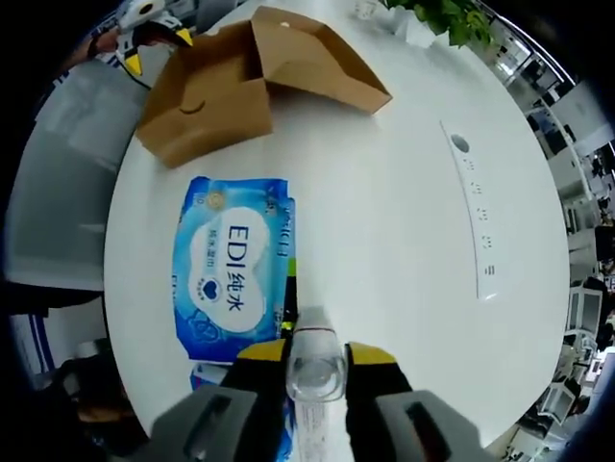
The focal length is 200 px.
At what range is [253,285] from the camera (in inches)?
6.46

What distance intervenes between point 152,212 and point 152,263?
2.72 inches

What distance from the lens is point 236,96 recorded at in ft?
0.49

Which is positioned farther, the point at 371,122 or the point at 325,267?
the point at 371,122

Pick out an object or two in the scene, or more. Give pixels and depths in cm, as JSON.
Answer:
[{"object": "white power strip", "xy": [474, 217], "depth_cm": 22.8}, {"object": "box", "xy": [207, 105], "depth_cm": 14.3}, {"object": "pack", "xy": [231, 274], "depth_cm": 16.2}]

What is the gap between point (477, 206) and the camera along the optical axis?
231 millimetres

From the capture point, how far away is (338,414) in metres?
0.18

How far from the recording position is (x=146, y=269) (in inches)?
7.59

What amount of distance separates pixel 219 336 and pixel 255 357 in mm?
96

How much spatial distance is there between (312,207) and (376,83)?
20.4 cm

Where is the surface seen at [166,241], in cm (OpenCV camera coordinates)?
(-18.4, -0.8, 20.0)

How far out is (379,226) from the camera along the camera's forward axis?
21.6 centimetres

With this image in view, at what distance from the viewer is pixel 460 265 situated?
0.22 meters

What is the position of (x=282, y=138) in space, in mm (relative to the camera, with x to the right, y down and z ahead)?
(-42, -138, 227)

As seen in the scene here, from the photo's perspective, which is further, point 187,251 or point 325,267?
point 325,267

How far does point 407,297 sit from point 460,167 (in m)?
0.22

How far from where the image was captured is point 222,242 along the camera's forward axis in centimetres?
16.4

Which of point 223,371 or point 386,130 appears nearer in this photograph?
point 223,371
